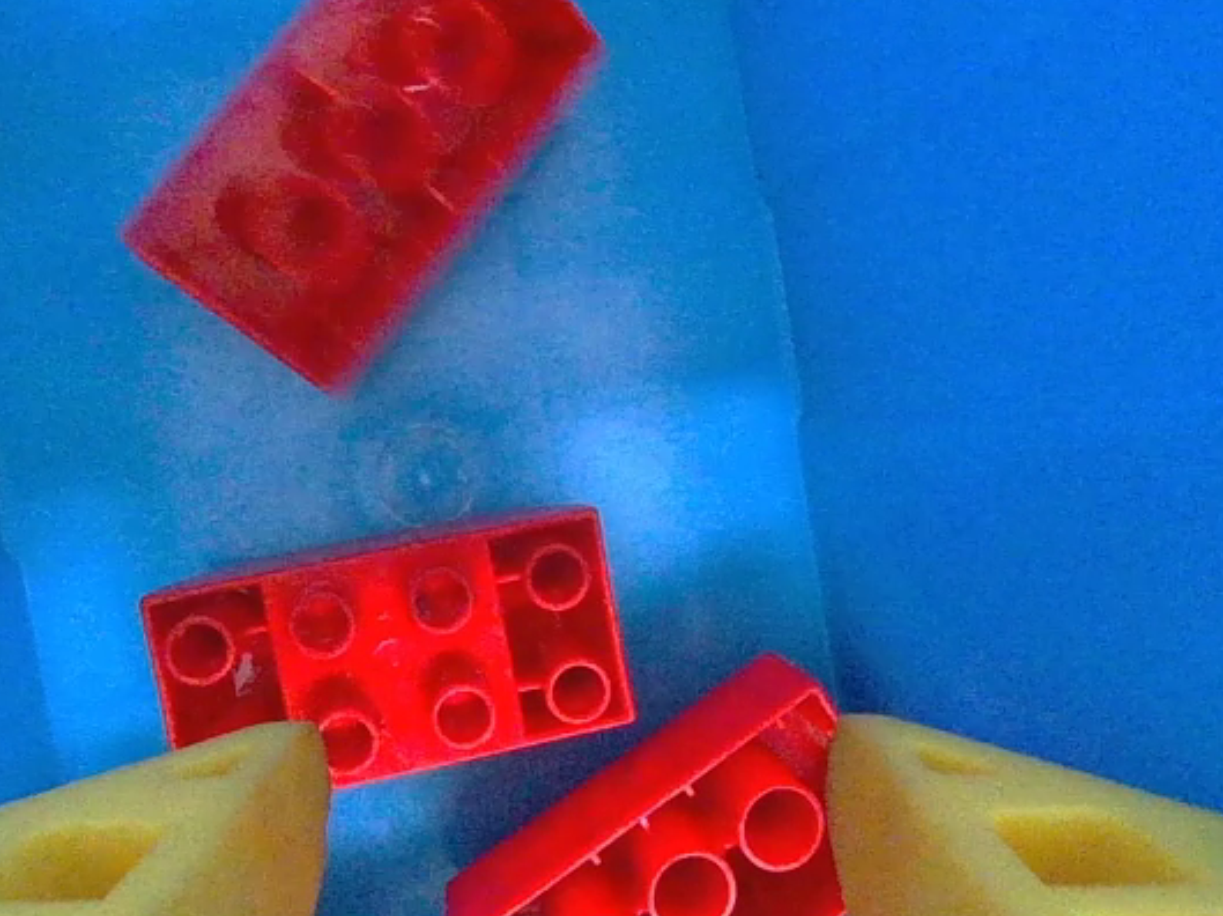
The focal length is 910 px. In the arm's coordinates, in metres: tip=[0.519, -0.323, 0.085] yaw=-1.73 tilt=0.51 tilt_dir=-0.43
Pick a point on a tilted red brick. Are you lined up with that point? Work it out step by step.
Tilted red brick: at (641, 868)
Going straight down, the gripper lands at: (538, 694)
Gap right in the image ≈ 0.014 m
Gap up in the image ≈ -0.024 m
Image right, in the arm's axes = (cos(yaw), sin(yaw)) = (cos(-1.73), sin(-1.73)) = (-0.159, -0.987)
Image up, in the arm's axes = (-sin(yaw), cos(yaw)) = (0.987, -0.159)
Move = gap right × image right + gap up × image up = 0.014 × (-0.159, -0.987) + (-0.024) × (0.987, -0.159) = (-0.026, -0.010) m
New position = tip + move = (0.519, -0.323) + (-0.026, -0.010) = (0.493, -0.333) m
Length of the move = √((-0.026)² + (-0.010)²) = 0.028 m
Lined up (within 0.02 m)? 0.028 ≥ 0.02, so no
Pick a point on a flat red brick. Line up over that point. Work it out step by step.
Flat red brick: at (389, 648)
Going straight down, the gripper lands at: (538, 694)
Gap right in the image ≈ -0.020 m
Gap up in the image ≈ 0.007 m
Image right, in the arm's axes = (cos(yaw), sin(yaw)) = (cos(-1.73), sin(-1.73)) = (-0.159, -0.987)
Image up, in the arm's axes = (-sin(yaw), cos(yaw)) = (0.987, -0.159)
Move = gap right × image right + gap up × image up = -0.020 × (-0.159, -0.987) + 0.007 × (0.987, -0.159) = (0.010, 0.019) m
New position = tip + move = (0.519, -0.323) + (0.010, 0.019) = (0.529, -0.304) m
Length of the move = √(0.010² + 0.019²) = 0.021 m
Already lined up (within 0.02 m)? 0.021 ≥ 0.02, so no
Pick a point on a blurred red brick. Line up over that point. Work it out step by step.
Blurred red brick: at (361, 128)
Going straight down, the gripper lands at: (538, 694)
Gap right in the image ≈ -0.025 m
Gap up in the image ≈ 0.079 m
Image right, in the arm's axes = (cos(yaw), sin(yaw)) = (cos(-1.73), sin(-1.73)) = (-0.159, -0.987)
Image up, in the arm's axes = (-sin(yaw), cos(yaw)) = (0.987, -0.159)
Move = gap right × image right + gap up × image up = -0.025 × (-0.159, -0.987) + 0.079 × (0.987, -0.159) = (0.082, 0.012) m
New position = tip + move = (0.519, -0.323) + (0.082, 0.012) = (0.601, -0.311) m
Length of the move = √(0.082² + 0.012²) = 0.083 m
Already lined up (within 0.02 m)? 0.083 ≥ 0.02, so no
